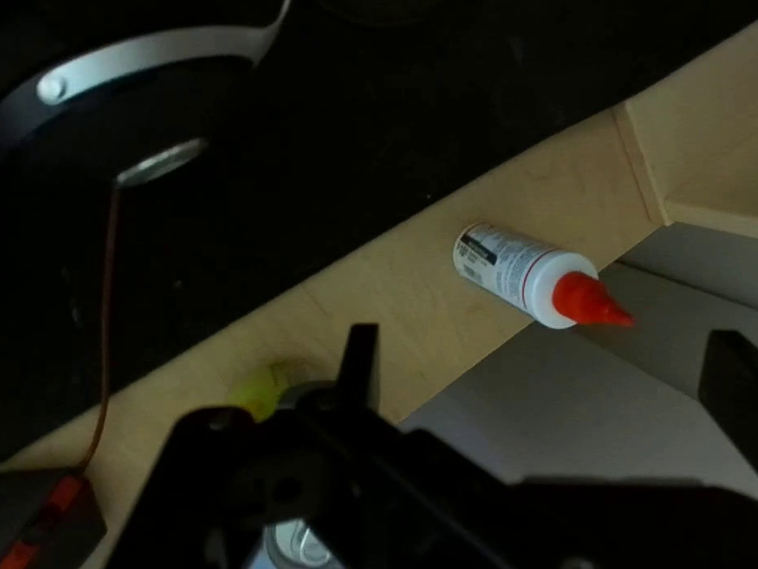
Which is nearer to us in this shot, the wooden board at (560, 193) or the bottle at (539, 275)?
The bottle.
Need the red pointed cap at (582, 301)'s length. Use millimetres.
41 mm.
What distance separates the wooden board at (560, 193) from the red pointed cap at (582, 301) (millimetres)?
145 mm.
